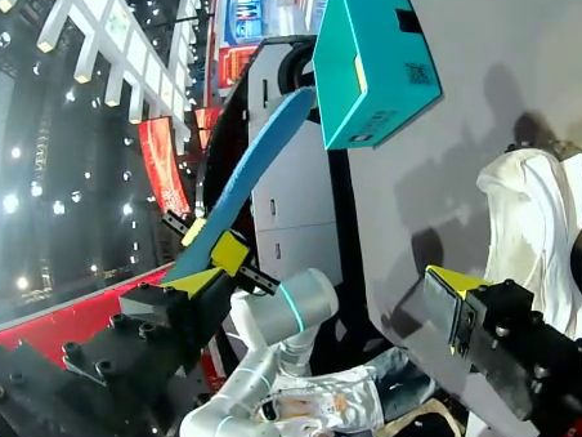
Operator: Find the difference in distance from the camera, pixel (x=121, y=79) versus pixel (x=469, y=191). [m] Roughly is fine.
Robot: 4.58
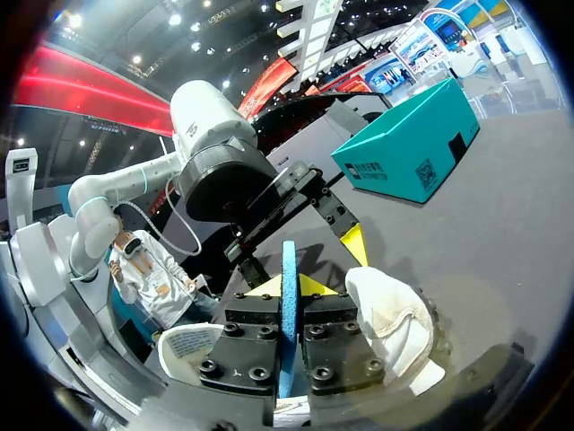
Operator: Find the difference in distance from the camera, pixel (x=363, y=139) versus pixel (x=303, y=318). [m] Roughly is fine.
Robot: 0.53
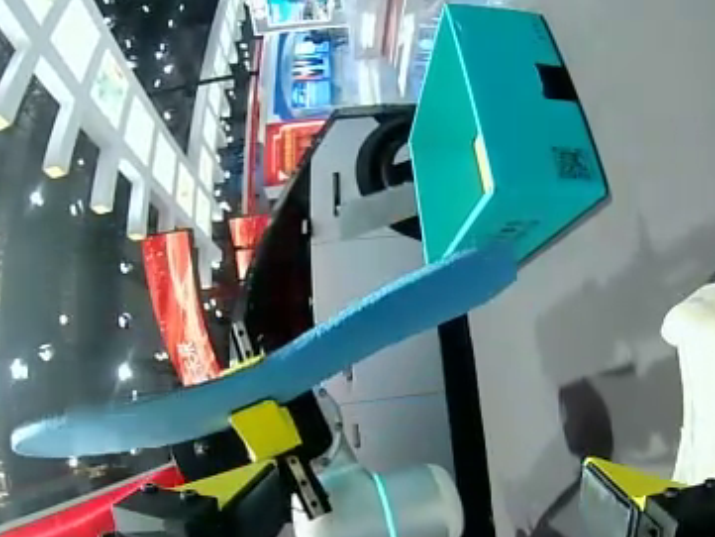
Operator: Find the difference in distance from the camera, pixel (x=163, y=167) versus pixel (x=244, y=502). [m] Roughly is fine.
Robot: 6.60
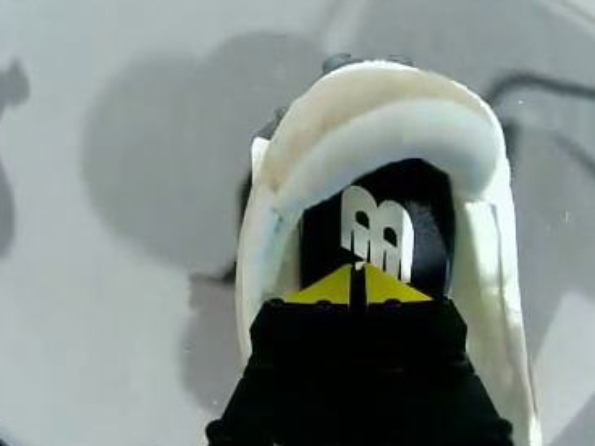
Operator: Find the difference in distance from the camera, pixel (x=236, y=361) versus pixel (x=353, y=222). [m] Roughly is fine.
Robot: 0.05
